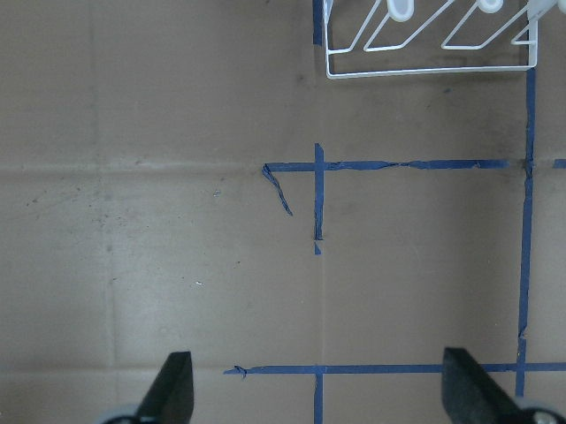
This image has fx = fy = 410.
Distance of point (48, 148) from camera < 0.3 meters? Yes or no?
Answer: no
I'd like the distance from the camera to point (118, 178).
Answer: 0.471 meters
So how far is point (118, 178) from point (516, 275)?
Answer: 0.473 meters
